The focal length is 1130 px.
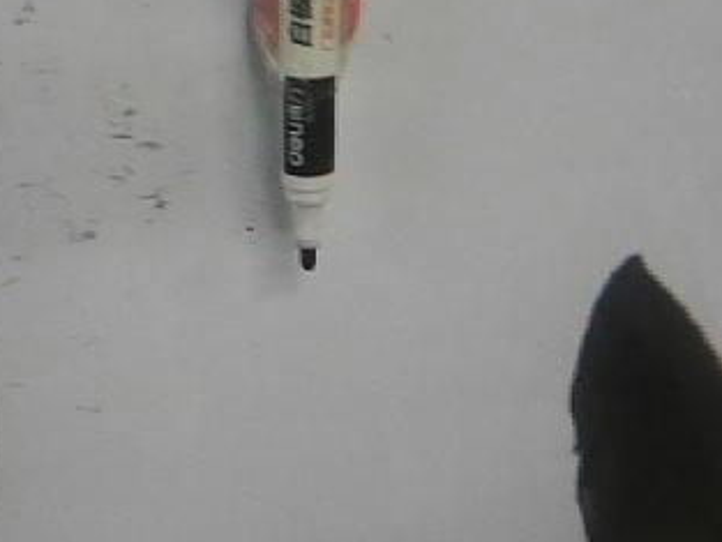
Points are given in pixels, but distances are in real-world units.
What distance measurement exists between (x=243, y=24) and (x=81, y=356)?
0.113 m

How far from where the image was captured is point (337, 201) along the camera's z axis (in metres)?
0.334

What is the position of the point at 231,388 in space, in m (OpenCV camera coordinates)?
(-0.040, 0.036, 0.354)

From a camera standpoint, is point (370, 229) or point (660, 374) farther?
point (370, 229)

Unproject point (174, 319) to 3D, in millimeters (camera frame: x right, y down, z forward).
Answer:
(-56, 15, 342)

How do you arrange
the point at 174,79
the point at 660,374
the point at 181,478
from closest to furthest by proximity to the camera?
1. the point at 660,374
2. the point at 174,79
3. the point at 181,478

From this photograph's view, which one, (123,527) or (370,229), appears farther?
(123,527)

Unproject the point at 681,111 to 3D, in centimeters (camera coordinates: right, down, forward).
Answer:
(9.3, -4.7, 33.6)

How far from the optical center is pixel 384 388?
360mm

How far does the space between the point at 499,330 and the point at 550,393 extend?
28 millimetres

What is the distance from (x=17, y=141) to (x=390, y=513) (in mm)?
169

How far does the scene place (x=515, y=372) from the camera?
363 mm

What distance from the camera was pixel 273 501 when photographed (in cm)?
37.2

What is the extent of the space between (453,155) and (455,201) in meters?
0.014

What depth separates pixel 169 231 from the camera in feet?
1.086

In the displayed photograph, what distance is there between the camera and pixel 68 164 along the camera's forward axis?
1.046 ft

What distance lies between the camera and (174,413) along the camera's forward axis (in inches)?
13.98

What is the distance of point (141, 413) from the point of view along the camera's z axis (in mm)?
354

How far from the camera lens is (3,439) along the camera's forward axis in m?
0.352

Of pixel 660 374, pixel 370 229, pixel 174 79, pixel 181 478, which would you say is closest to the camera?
pixel 660 374

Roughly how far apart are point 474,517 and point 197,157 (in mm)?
151

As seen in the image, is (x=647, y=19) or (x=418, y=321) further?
(x=418, y=321)
